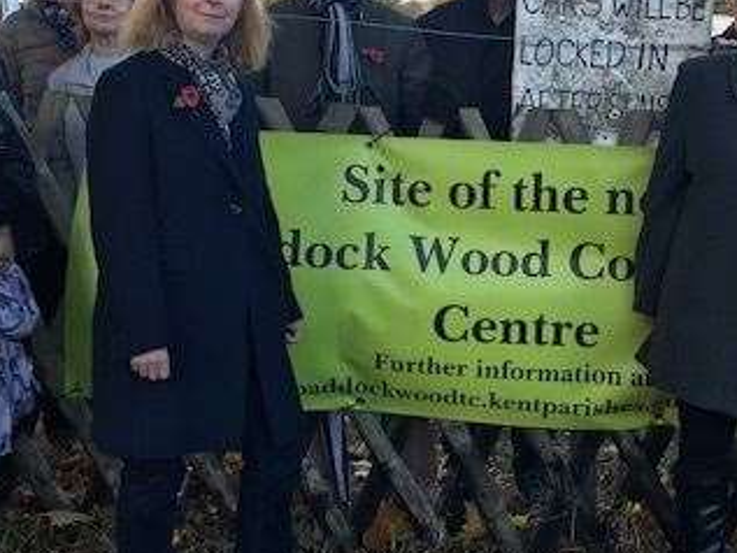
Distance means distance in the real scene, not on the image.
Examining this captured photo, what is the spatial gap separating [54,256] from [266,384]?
109 cm

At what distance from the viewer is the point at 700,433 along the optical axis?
3305 mm

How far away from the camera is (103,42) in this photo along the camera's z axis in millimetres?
4318

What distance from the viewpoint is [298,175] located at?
3.83 metres

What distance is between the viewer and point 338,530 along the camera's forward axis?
4.11 meters

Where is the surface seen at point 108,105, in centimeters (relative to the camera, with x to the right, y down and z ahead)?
(-63, -42, 313)

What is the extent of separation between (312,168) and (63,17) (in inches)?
54.0

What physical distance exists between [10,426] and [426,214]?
1.35m

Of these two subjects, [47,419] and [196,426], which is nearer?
[196,426]

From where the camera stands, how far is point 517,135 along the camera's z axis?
3729 mm

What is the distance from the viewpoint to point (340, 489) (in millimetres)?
4194

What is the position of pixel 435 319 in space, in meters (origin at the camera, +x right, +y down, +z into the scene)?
(0.20, 0.13, 3.83)

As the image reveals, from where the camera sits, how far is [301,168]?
151 inches

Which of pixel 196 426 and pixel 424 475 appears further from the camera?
pixel 424 475

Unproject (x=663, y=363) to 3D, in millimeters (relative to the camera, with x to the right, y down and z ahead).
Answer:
(770, 229, 3271)

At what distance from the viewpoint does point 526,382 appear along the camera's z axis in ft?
12.4

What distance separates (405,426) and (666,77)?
4.50 feet

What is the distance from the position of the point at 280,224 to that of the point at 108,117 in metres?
0.83

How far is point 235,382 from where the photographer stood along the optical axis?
327cm

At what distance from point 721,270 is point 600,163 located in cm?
63

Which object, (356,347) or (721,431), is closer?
(721,431)
